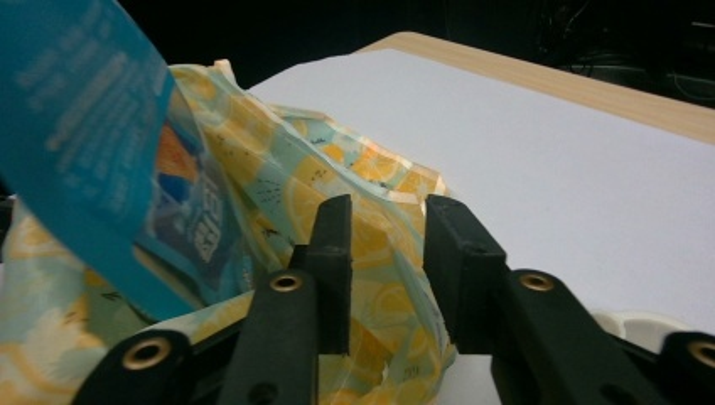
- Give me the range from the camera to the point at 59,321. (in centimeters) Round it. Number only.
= 9
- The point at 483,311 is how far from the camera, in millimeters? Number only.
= 74
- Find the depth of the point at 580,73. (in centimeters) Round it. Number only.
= 154
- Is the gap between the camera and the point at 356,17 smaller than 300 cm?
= Yes
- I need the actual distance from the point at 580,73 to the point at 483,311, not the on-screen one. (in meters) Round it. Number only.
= 1.83
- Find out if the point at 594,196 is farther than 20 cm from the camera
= Yes
